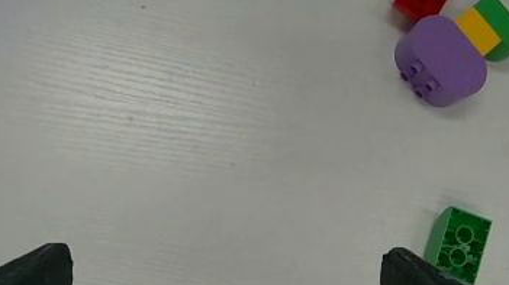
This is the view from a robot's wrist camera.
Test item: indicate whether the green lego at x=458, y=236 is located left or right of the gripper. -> right
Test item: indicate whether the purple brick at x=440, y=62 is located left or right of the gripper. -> right
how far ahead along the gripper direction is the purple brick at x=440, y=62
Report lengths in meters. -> 0.230
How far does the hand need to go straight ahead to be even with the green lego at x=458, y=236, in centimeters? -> 14.3
